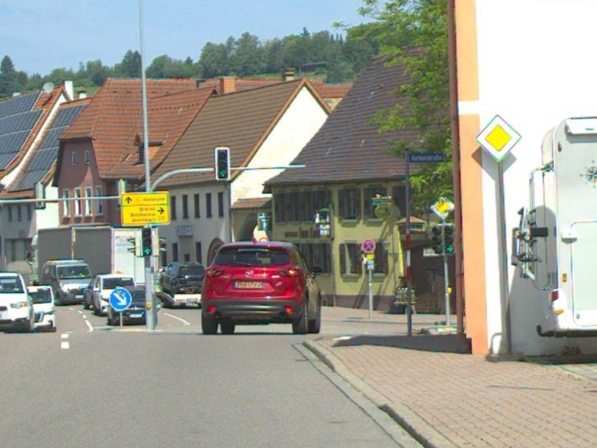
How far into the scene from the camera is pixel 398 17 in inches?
2324

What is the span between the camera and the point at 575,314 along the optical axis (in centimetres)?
2986

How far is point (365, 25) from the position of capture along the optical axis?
2321 inches

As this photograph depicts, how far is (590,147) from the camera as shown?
101 feet
